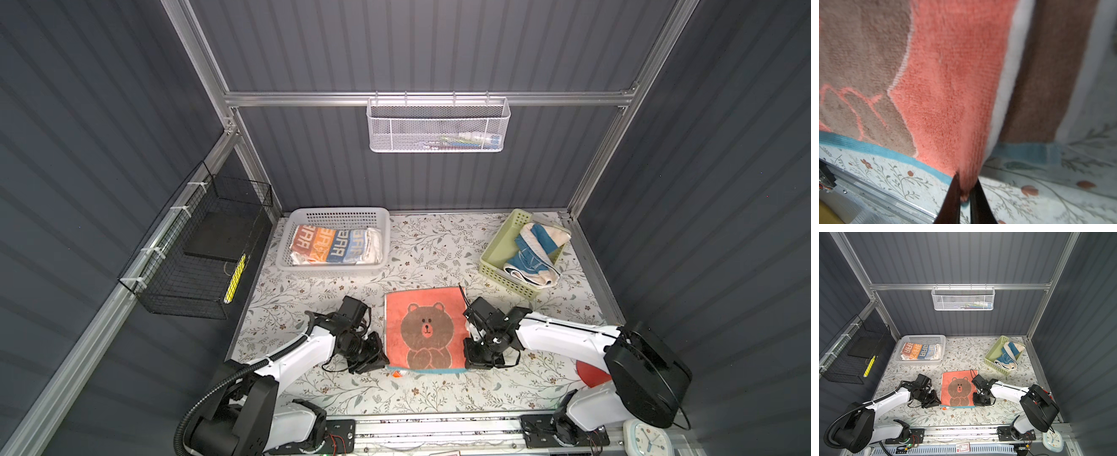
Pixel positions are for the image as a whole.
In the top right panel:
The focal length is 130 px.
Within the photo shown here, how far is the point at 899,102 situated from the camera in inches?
3.16

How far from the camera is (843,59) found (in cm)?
7.7

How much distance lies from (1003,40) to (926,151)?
0.092m

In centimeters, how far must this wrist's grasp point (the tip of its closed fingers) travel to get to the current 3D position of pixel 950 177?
2.4

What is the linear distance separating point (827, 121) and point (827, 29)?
11.3 centimetres

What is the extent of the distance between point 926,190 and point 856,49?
14.1 centimetres

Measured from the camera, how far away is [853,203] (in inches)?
11.76

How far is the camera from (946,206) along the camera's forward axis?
0.212ft

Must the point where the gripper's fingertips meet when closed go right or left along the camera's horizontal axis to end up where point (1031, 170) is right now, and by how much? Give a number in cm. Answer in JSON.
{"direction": "right", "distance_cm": 4.3}

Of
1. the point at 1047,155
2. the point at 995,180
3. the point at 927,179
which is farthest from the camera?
the point at 927,179

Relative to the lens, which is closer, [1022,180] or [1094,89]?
[1094,89]

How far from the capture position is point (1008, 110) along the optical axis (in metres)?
0.066

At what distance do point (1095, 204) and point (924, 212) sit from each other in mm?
192

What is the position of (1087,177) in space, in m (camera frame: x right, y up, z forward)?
(0.066, -0.034, 0.071)

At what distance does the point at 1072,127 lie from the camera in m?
0.061

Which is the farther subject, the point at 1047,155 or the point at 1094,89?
the point at 1047,155

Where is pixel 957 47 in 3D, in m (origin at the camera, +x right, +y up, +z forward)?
(-0.004, 0.026, 0.054)

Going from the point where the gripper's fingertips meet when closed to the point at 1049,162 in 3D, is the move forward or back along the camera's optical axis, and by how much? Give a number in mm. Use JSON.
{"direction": "back", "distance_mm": 21}

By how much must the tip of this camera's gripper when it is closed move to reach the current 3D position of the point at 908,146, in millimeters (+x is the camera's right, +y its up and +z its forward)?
(-49, 20, 14)

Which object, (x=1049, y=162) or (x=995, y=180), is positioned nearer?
(x=1049, y=162)

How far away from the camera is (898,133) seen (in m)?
0.101

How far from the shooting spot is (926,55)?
0.196ft

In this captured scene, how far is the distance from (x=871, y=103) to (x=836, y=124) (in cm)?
8.7

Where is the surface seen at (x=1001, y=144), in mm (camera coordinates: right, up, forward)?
(21, -18, 78)

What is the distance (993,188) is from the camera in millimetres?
103

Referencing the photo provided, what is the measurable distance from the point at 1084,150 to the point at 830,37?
15.4cm

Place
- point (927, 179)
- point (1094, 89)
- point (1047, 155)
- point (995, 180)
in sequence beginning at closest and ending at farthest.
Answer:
1. point (1094, 89)
2. point (1047, 155)
3. point (995, 180)
4. point (927, 179)
